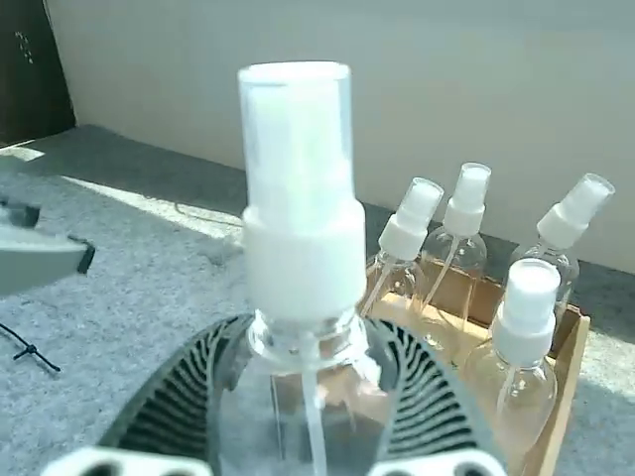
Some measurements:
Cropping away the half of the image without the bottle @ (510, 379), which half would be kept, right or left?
Right
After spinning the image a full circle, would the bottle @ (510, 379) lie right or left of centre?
Right
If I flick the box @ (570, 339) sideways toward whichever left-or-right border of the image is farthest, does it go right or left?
Left
